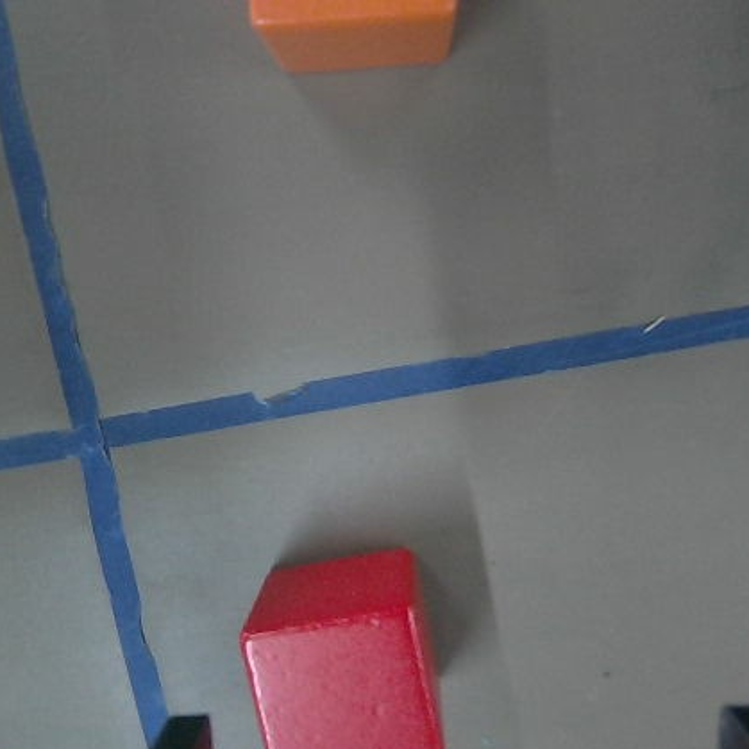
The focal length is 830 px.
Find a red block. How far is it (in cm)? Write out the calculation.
Position in the image: (333, 639)
Edges: (251, 684), (430, 654)
Size in the image = sqrt((430 - 251)^2 + (684 - 654)^2) = 181 px
Real size: about 4.9 cm
Depth = focal length * real size / size in the image = 830 * 4.9 / 181 = 22.5 cm
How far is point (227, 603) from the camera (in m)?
0.273
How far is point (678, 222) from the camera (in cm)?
24.9
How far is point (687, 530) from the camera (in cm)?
26.6
